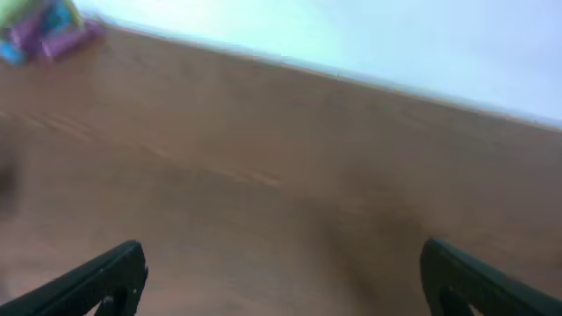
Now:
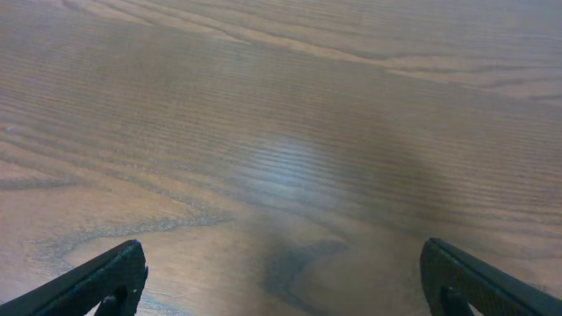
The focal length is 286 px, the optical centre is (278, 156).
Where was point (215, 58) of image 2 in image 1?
[238, 197]
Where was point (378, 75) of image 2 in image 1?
[339, 211]
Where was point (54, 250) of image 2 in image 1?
out of view
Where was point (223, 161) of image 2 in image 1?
[241, 272]
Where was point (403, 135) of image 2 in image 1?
[349, 256]
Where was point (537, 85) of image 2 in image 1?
[441, 219]
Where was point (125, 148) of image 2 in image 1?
[185, 261]
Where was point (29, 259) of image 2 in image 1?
out of view
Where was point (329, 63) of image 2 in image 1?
[308, 201]
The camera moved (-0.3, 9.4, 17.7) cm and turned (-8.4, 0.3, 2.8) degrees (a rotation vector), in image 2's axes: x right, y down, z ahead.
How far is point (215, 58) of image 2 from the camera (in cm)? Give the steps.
In image 1: (238, 197)
Lens distortion: small
With the camera's turn undone = (238, 197) rotated by (8.4, -0.3, -2.8) degrees = (238, 157)
Shift in y = 157 - 58 = 99 px
Pixels from centre = 157 - 156 = 1 px
Depth = (focal length * move down - pixels from centre * move ahead) / shift = (286 * 9.4 - 1 * 17.7) / 99 = (2688.4 - 17.7) / 99 = 2670.7 / 99 = 27.0 cm
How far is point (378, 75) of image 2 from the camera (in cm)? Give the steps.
In image 1: (339, 211)
Lens distortion: small
With the camera's turn undone = (339, 211) rotated by (8.4, -0.3, -2.8) degrees = (338, 165)
Shift in y = 165 - 75 = 90 px
Pixels from centre = 165 - 156 = 9 px
Depth = (focal length * move down - pixels from centre * move ahead) / shift = (286 * 9.4 - 9 * 17.7) / 90 = (2688.4 - 159.3) / 90 = 2529.1 / 90 = 28.1 cm
